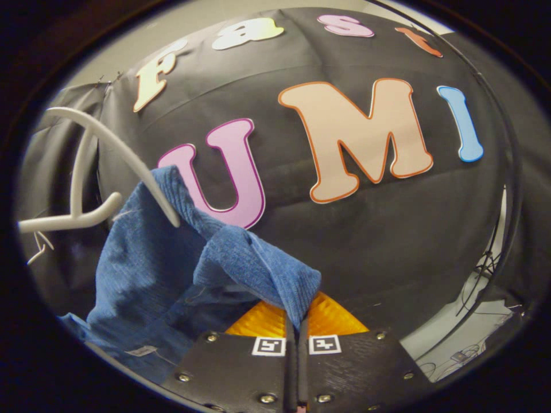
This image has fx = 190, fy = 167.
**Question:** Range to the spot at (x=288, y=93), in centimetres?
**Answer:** 32.6 centimetres

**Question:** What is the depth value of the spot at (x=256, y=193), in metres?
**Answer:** 0.413 metres

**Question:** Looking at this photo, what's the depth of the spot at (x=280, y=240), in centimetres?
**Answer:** 42.7 centimetres

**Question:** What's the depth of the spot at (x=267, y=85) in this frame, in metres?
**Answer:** 0.348 metres

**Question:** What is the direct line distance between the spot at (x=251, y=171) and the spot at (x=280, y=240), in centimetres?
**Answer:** 19.4 centimetres

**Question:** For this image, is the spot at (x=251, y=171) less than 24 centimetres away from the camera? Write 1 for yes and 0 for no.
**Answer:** 0

